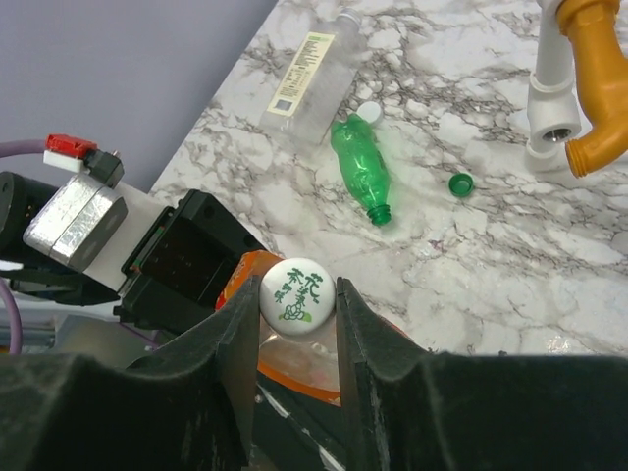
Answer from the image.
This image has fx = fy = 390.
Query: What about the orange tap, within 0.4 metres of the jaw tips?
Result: yes
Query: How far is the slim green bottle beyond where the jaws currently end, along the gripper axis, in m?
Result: 0.318 metres
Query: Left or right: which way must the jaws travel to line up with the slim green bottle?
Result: right
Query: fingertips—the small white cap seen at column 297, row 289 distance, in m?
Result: 0.015 metres
